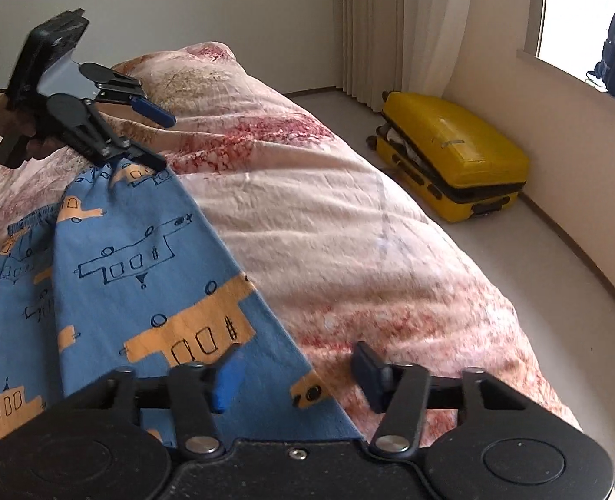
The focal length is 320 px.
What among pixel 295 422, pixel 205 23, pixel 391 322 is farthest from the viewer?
pixel 205 23

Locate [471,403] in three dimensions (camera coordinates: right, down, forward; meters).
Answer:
(0.041, 0.037, 0.066)

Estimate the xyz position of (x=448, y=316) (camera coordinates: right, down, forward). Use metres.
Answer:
(0.074, 0.034, 0.156)

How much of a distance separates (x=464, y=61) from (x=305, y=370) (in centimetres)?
159.3

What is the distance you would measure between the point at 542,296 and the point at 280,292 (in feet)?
3.705

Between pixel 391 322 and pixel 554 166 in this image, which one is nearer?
pixel 391 322

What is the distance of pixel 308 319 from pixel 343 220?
75 millimetres

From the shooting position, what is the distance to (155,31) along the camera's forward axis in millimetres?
1452

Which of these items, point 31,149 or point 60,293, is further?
point 31,149

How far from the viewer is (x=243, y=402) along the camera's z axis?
0.139m

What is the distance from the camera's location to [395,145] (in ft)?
4.407

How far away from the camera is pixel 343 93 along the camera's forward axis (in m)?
2.145

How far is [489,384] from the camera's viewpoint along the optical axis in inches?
2.97

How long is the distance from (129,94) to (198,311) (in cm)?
29.6

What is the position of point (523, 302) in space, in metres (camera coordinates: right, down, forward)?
(0.733, 0.163, 0.915)

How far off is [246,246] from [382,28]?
6.056 ft

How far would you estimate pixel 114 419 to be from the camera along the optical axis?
0.178 feet

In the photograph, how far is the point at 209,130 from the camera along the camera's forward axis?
0.325 metres

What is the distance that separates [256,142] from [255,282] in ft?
0.487

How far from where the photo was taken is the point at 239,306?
0.176 meters

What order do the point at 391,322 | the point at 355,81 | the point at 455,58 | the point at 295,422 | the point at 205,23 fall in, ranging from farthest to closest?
the point at 355,81, the point at 205,23, the point at 455,58, the point at 391,322, the point at 295,422

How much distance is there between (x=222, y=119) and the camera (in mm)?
331

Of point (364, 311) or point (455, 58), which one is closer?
point (364, 311)
